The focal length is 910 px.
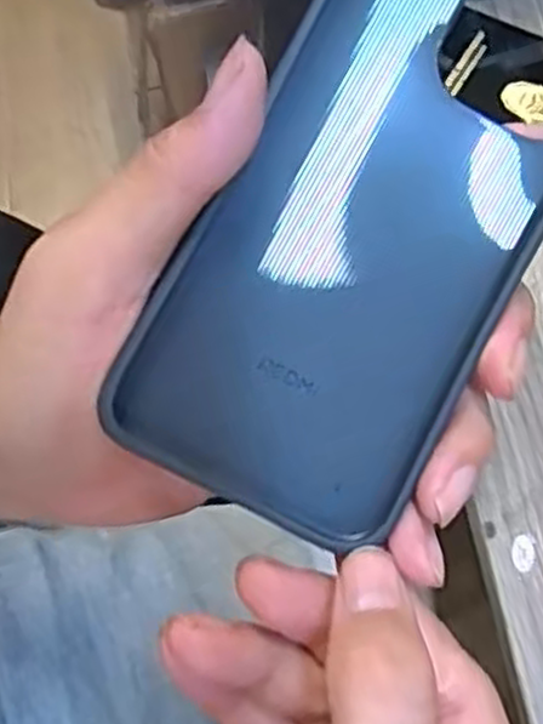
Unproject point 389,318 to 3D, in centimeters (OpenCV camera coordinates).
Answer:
(3.1, -1.2, 23.4)

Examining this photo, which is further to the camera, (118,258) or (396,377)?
(396,377)

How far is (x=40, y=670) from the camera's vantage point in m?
0.432

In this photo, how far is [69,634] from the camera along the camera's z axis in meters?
0.438

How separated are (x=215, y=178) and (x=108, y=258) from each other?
0.031 meters

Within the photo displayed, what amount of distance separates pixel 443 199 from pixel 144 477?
11.1cm

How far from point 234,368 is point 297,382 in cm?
1.7

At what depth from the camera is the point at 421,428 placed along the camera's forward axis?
235mm

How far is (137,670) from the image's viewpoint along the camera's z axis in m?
0.434

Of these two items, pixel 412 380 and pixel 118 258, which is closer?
pixel 118 258

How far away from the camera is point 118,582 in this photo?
0.446 metres

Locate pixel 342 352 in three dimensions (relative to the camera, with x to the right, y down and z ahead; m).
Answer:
(0.019, -0.003, 0.236)

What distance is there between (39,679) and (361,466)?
0.834 ft

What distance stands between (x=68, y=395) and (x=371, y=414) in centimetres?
7.5

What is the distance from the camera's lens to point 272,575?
0.231 meters

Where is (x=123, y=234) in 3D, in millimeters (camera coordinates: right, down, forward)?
(-34, -30, 210)

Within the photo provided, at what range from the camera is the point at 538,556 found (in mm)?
311

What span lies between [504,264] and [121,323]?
9.7 centimetres

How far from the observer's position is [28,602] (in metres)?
0.449

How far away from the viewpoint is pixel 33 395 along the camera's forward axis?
0.736 ft
